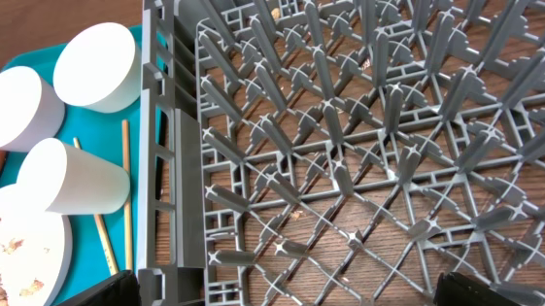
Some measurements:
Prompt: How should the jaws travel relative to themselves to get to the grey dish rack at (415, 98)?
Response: Right 0.121 metres, then up 0.011 metres, then forward 0.237 metres.

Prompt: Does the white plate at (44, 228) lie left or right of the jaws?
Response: Left.

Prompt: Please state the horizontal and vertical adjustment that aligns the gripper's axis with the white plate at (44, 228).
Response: Left 0.304 metres, then down 0.151 metres.

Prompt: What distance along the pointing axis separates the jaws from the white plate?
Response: Around 0.249 metres.

